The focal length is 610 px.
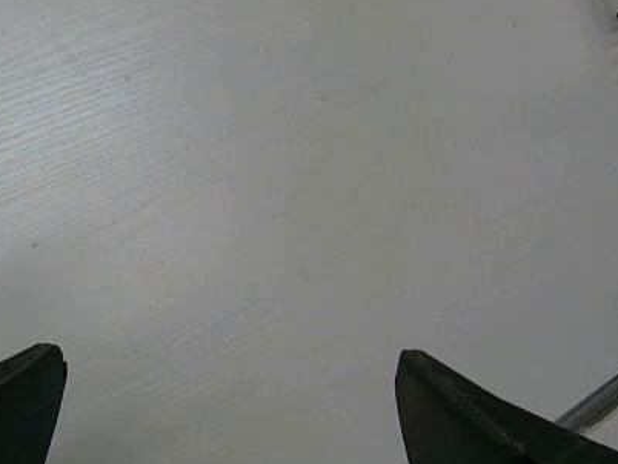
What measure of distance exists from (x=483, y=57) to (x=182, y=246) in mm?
280

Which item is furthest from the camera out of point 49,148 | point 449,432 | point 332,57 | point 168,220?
point 332,57

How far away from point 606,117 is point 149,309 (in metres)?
0.41

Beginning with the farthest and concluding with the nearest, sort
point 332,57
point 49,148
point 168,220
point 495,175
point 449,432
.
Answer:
point 495,175 → point 332,57 → point 168,220 → point 49,148 → point 449,432

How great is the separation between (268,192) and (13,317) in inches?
6.99

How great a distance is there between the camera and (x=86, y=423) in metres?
0.34

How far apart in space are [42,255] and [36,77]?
0.10 m

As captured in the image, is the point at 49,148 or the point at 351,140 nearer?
the point at 49,148

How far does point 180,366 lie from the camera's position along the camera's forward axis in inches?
14.48

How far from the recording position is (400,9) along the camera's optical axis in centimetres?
46.3

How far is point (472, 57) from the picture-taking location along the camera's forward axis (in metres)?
0.49

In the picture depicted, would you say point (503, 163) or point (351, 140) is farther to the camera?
point (503, 163)

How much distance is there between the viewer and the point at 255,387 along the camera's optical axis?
388mm

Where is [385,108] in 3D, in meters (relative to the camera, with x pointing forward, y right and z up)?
(0.449, 0.053, 0.087)

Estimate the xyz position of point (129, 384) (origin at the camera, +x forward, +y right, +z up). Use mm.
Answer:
(353, -109, -93)

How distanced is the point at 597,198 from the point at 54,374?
1.625 ft

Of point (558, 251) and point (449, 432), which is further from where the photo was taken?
point (558, 251)

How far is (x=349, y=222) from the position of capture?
42.9cm

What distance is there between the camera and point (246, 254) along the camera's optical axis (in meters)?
0.39

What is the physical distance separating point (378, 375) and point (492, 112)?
22.2 cm

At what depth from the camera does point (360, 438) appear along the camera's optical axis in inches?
16.40

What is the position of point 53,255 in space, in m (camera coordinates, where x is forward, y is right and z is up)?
(0.342, -0.151, -0.014)

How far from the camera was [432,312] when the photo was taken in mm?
451
